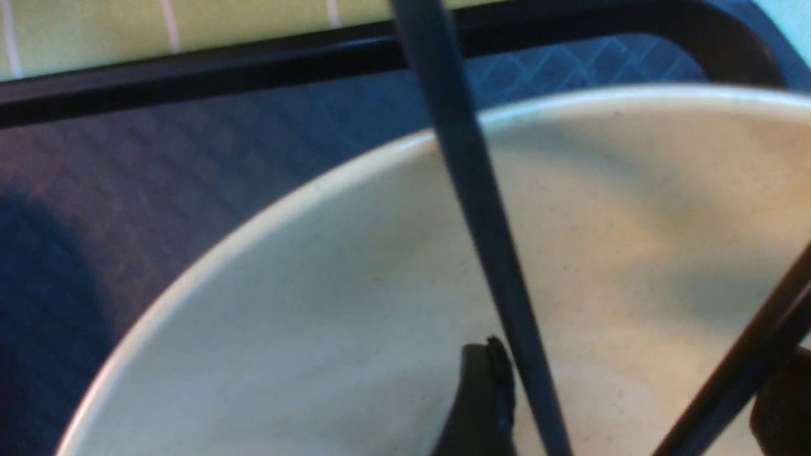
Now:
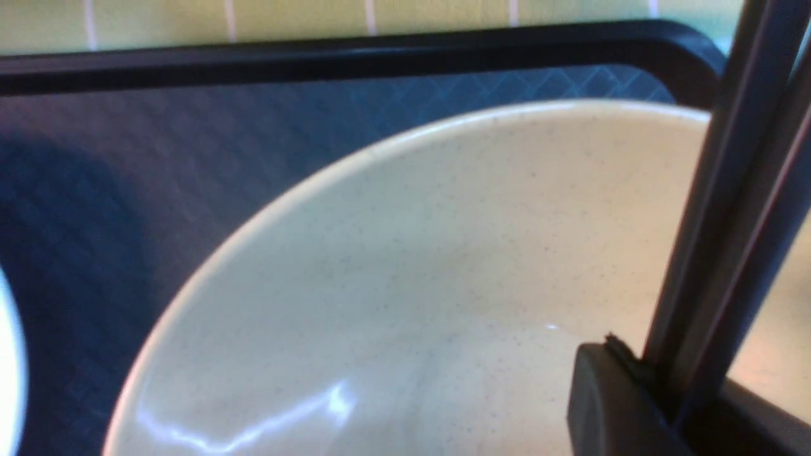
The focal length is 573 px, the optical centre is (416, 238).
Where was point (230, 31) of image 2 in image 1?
[173, 41]
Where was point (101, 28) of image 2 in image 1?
[25, 52]
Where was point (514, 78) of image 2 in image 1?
[508, 62]
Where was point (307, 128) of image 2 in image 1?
[271, 144]
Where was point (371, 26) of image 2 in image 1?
[333, 18]
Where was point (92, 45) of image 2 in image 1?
[17, 72]
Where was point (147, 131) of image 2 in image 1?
[89, 164]
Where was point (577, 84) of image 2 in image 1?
[583, 62]
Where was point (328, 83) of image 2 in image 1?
[290, 89]
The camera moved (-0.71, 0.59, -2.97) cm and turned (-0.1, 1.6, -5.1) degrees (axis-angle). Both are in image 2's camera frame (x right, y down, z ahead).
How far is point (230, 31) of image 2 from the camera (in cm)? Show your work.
In image 1: (173, 41)
Lens distortion: small
With the camera's turn undone = (173, 41) rotated by (0.1, -1.6, 5.1) degrees = (173, 16)
Disparity in x = 173 - 230 = -57 px
Pixels from centre = 173 - 416 = -243 px
Depth = (focal length × move right - pixels from centre × move ahead) / disparity = (573 × (-0.71) - (-243) × (-2.97)) / (-57) = (-406.83 - 721.71) / (-57) = -1128.54 / (-57) = 19.8 cm
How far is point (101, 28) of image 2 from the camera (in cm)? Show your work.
In image 1: (25, 52)
Lens distortion: small
With the camera's turn undone = (25, 52) rotated by (0.1, -1.6, 5.1) degrees = (20, 12)
Disparity in x = 20 - 101 = -81 px
Pixels from centre = 20 - 416 = -396 px
Depth = (focal length × move right - pixels from centre × move ahead) / disparity = (573 × (-0.71) - (-396) × (-2.97)) / (-81) = (-406.83 - 1176.12) / (-81) = -1582.95 / (-81) = 19.5 cm
